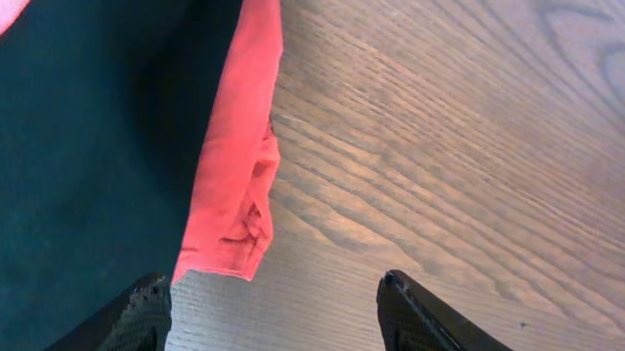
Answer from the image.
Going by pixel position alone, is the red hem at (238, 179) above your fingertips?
yes
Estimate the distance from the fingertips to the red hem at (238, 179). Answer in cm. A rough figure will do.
13
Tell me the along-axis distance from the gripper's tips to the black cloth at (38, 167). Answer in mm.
85
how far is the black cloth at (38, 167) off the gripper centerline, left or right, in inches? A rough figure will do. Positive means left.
+4
